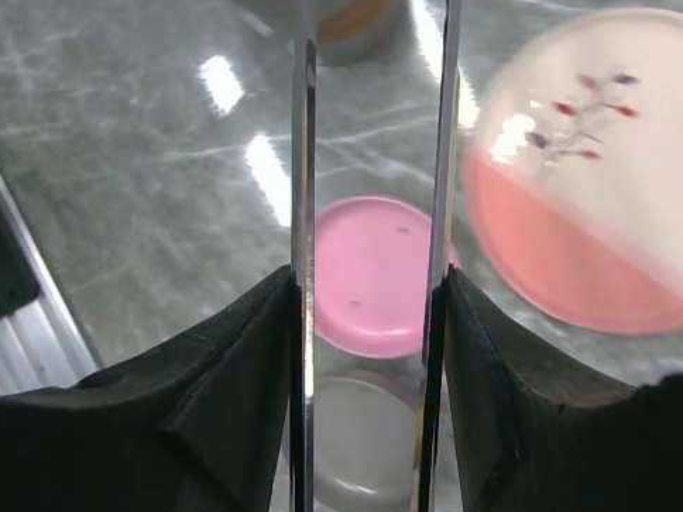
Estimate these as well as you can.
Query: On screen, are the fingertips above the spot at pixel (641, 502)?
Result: Yes.
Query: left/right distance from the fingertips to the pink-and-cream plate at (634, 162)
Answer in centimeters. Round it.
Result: It comes to 16 cm to the right.
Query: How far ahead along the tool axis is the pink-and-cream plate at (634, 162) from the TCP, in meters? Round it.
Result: Roughly 0.18 m.
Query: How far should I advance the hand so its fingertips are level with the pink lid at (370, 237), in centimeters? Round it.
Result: Looks like 15 cm.
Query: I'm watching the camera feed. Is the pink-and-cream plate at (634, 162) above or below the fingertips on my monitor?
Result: In the picture, the pink-and-cream plate at (634, 162) is above the fingertips.
